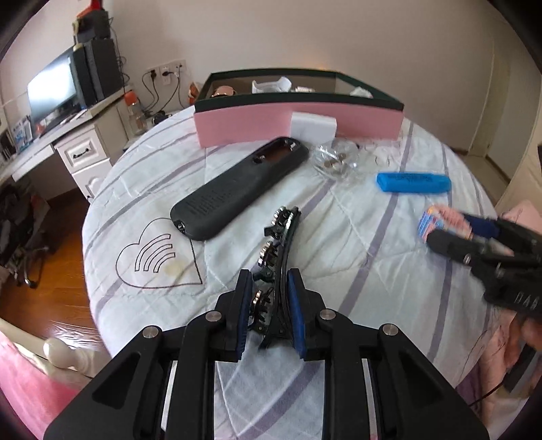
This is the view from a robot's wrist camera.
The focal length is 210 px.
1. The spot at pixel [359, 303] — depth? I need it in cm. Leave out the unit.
10.5
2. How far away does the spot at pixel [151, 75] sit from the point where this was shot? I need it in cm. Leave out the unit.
88.7
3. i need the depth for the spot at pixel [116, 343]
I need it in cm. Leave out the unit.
9.0
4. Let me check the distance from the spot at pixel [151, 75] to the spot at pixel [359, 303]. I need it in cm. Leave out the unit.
142.9
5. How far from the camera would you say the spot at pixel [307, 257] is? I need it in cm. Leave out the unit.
12.8
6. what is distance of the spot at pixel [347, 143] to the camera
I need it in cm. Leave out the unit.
19.5
